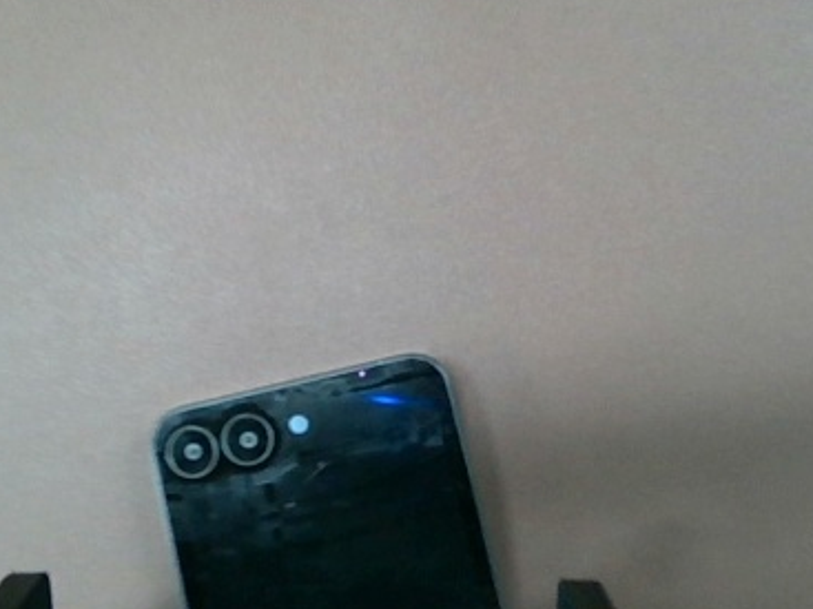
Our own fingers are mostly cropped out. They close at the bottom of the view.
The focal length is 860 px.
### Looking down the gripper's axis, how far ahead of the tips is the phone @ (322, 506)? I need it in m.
about 0.044m

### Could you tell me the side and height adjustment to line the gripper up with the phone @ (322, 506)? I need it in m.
0.000m right, 0.002m up

